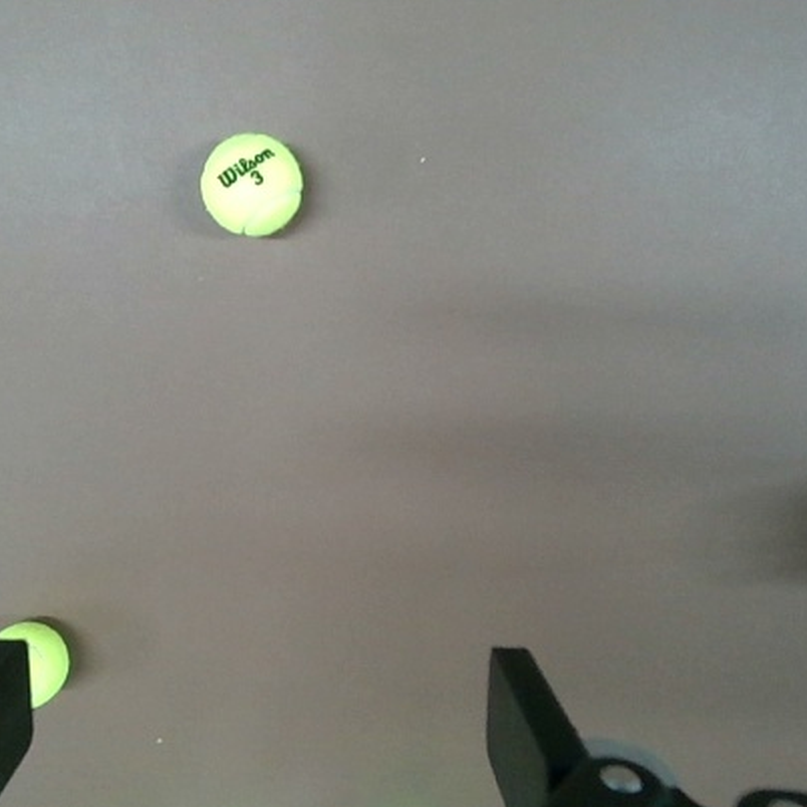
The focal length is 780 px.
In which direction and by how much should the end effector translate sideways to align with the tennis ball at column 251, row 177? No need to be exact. 3 cm to the left
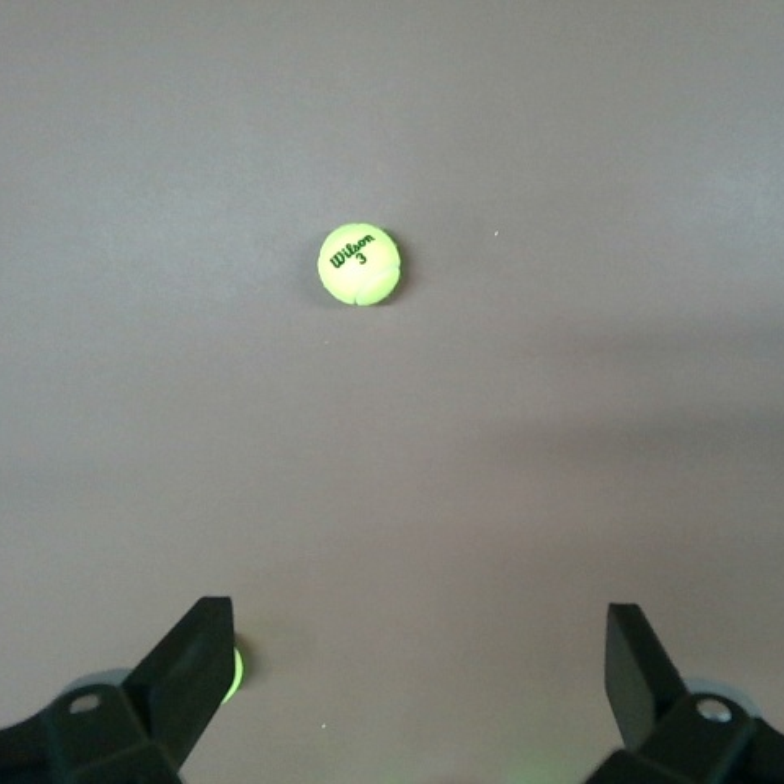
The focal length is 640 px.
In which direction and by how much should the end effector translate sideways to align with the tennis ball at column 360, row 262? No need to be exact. 7 cm to the left
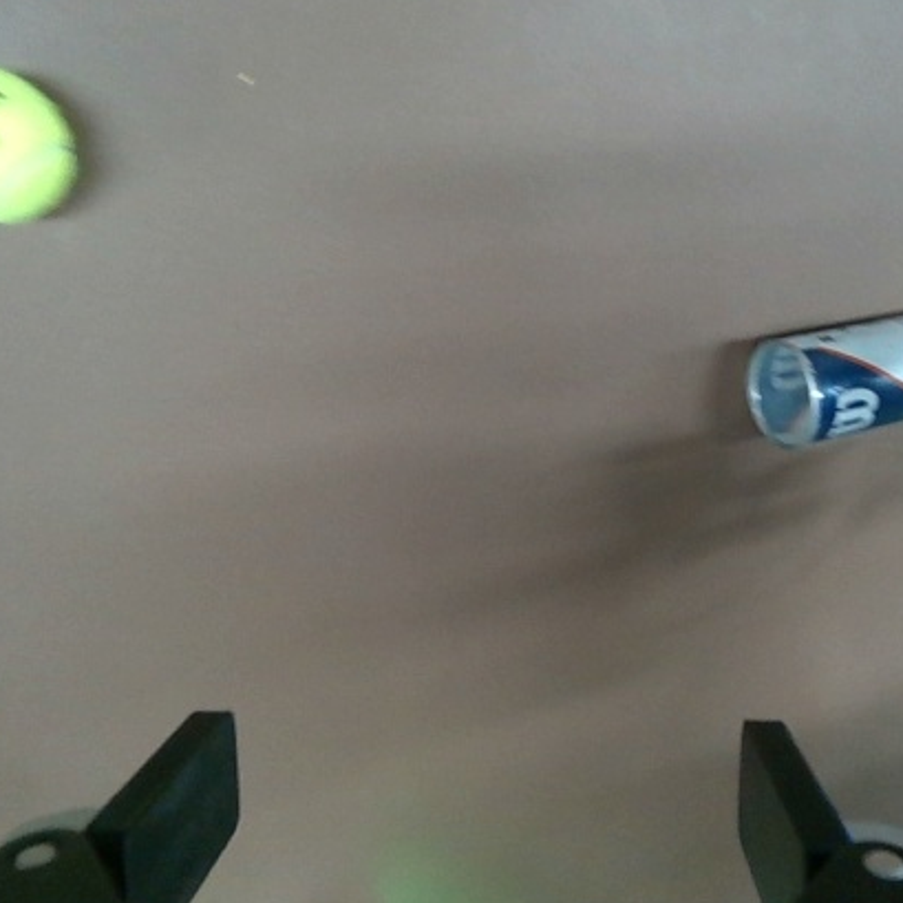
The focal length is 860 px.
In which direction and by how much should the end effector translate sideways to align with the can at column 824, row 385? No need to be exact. 19 cm to the right
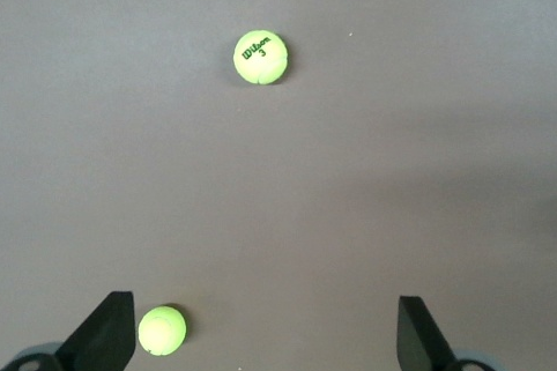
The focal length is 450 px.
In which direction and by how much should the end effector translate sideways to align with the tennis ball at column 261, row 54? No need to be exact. 3 cm to the left
